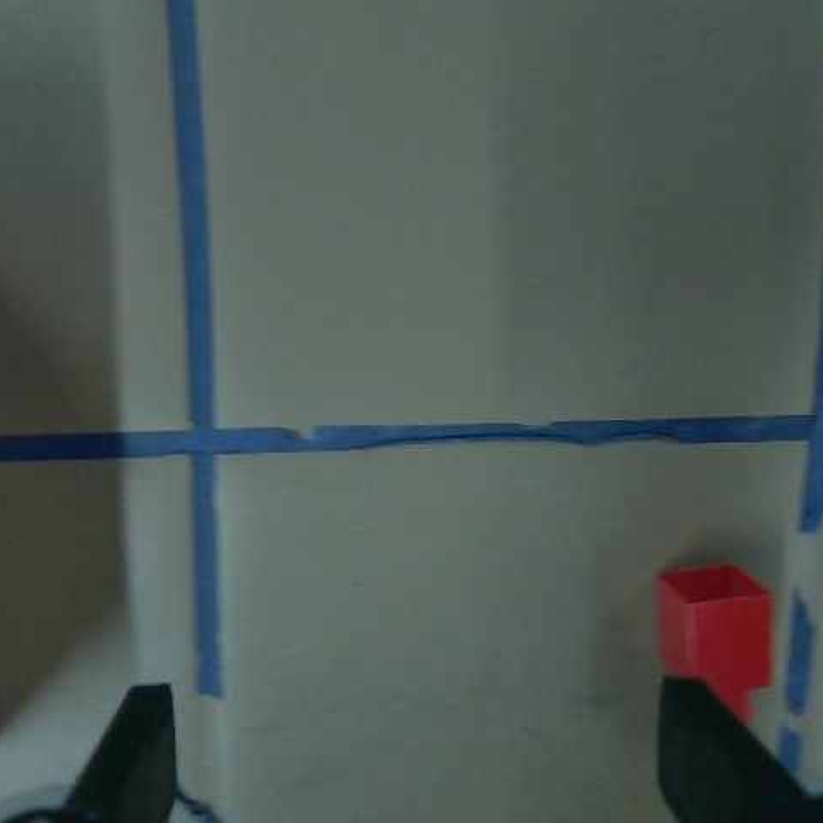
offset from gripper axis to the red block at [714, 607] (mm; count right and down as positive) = 116, 22
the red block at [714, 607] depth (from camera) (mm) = 282
